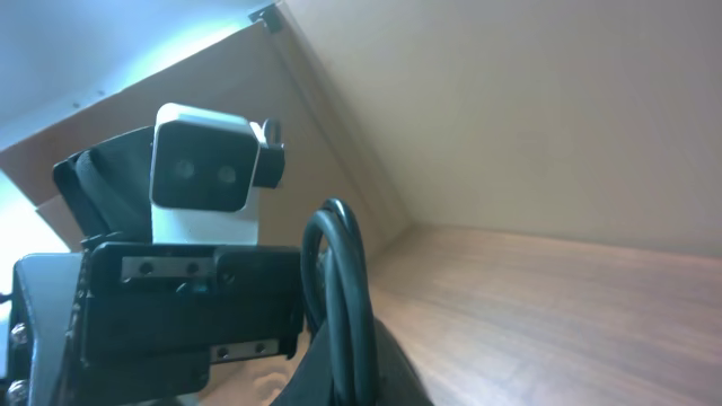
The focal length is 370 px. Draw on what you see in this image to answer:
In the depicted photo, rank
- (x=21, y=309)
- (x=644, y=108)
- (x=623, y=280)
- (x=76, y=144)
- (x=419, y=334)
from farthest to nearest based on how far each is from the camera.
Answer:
(x=76, y=144)
(x=419, y=334)
(x=623, y=280)
(x=644, y=108)
(x=21, y=309)

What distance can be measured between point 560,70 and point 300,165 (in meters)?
0.697

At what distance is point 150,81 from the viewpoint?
90.1 centimetres

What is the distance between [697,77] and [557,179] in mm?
261

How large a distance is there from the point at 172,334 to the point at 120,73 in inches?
91.37

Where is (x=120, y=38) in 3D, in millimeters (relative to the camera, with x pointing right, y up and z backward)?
(-1247, 859, -1905)

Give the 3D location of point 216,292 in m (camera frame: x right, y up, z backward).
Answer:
(-0.069, -0.044, -0.178)

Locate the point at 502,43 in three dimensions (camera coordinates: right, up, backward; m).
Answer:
(0.239, 0.261, -0.597)

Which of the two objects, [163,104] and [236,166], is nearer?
[236,166]

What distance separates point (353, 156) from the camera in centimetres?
111.6

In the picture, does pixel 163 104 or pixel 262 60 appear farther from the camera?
pixel 262 60

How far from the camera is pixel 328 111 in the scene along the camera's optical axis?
1.090 m

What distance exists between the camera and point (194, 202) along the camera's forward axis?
0.566ft

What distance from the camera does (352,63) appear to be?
94.6 cm

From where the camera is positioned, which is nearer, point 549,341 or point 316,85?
point 549,341

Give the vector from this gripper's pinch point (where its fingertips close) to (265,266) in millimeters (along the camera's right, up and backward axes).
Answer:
(-47, 2, -93)

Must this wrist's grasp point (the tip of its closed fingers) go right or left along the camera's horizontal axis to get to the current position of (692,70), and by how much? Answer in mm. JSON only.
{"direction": "right", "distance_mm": 399}

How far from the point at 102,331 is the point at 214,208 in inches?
2.68

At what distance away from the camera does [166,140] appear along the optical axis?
15.6 cm

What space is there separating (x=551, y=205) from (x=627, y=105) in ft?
0.827

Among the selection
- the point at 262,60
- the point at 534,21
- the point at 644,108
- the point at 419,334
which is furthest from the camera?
the point at 262,60

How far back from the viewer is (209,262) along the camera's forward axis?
0.180m

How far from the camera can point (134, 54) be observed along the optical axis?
196.1cm

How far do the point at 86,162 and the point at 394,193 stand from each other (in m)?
0.988

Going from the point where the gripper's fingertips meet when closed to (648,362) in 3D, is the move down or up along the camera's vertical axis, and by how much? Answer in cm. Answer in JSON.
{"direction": "down", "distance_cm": 16.5}

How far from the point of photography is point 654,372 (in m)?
0.437

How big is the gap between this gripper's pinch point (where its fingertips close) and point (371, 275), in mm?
952
